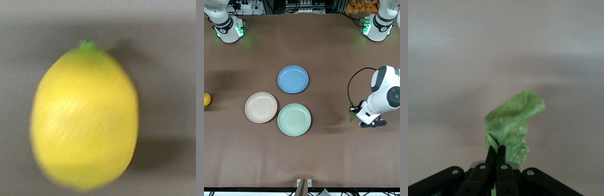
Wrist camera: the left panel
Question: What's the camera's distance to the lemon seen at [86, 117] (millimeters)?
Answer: It's about 199mm away.

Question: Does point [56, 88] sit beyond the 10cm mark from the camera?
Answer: Yes

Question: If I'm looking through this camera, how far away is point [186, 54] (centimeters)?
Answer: That's 22.6cm.

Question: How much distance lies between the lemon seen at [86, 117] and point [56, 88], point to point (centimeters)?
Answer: 2.2cm

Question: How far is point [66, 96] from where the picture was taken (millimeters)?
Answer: Estimated at 200mm.

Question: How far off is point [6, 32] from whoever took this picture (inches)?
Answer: Depth: 9.7in.

